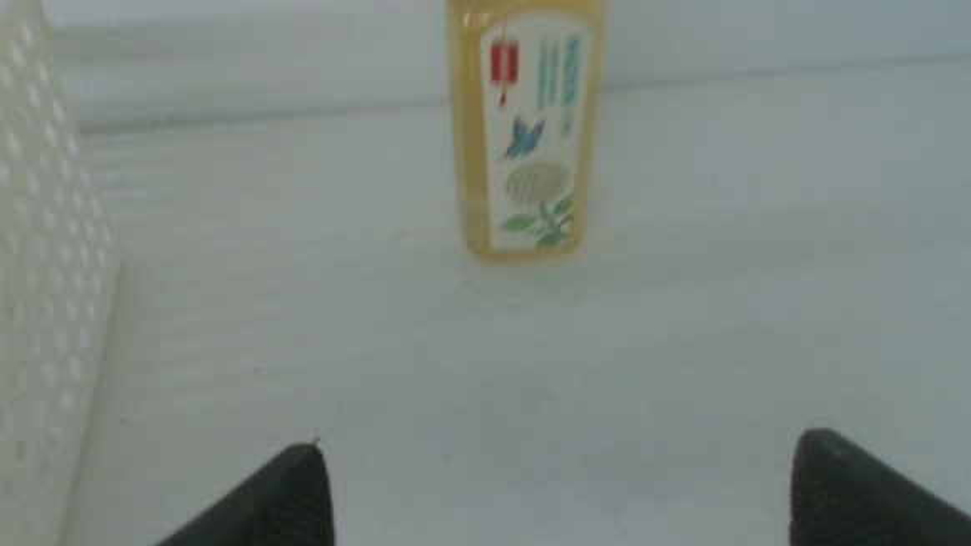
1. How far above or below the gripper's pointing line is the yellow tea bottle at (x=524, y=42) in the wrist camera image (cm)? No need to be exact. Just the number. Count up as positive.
+6
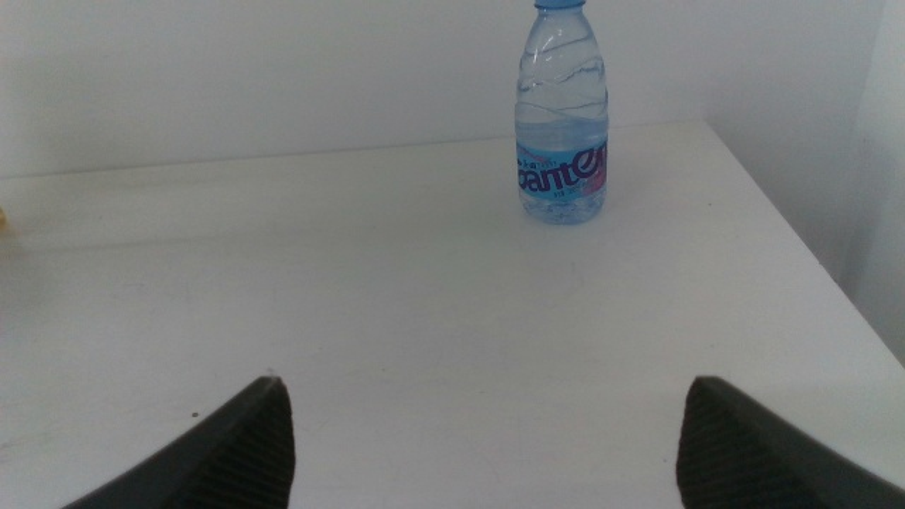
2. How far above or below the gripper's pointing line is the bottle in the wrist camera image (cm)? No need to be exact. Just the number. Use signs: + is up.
+2
